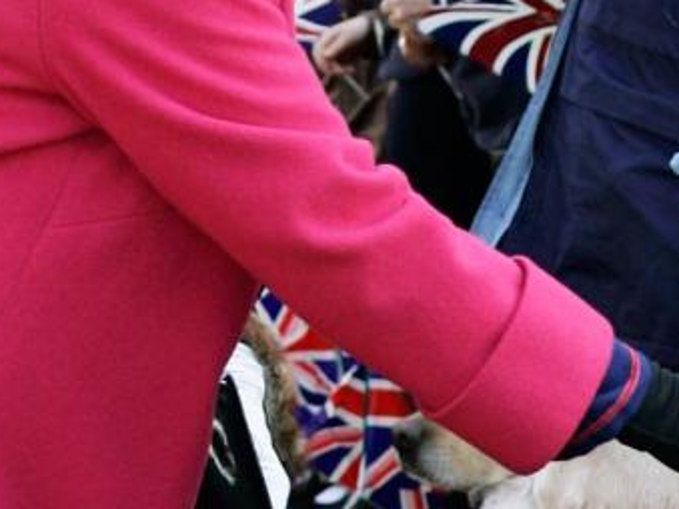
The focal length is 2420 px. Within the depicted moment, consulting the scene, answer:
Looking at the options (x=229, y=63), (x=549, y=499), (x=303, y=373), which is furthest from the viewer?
(x=303, y=373)

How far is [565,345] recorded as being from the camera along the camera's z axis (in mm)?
2180

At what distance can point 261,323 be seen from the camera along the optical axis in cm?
325

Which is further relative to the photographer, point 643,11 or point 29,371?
point 643,11

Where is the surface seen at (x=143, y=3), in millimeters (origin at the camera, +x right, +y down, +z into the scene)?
(-162, -209, 2032)

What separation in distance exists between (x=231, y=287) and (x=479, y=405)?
0.25 metres

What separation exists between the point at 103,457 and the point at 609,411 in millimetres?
460

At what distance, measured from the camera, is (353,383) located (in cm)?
609

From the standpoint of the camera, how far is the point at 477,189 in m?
6.18

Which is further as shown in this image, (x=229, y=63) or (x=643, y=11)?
(x=643, y=11)

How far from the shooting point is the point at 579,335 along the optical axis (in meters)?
2.19

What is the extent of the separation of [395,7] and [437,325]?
383 centimetres

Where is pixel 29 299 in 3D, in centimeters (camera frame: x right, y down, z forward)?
(-26, 4, 210)

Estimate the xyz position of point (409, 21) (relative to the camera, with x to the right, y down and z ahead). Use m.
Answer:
(0.17, -0.56, 5.83)

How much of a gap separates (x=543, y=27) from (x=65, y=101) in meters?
2.93

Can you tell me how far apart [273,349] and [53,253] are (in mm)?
1131

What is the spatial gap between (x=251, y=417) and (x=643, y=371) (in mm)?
899

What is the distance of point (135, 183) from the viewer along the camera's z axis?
2126mm

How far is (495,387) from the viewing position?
84.6 inches

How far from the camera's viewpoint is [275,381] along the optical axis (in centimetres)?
318

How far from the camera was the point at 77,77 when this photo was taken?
206 cm

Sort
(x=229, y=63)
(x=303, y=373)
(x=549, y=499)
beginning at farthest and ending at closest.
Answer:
(x=303, y=373)
(x=549, y=499)
(x=229, y=63)

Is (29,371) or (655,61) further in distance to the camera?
(655,61)
